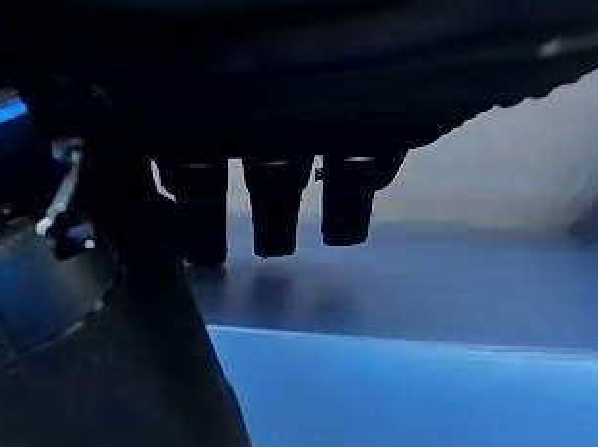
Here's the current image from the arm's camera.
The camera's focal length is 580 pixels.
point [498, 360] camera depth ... 108 mm
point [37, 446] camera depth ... 56 mm
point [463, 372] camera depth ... 108 mm
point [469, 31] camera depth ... 54 mm
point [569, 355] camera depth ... 109 mm
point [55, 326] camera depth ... 53 mm
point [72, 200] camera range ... 53 mm
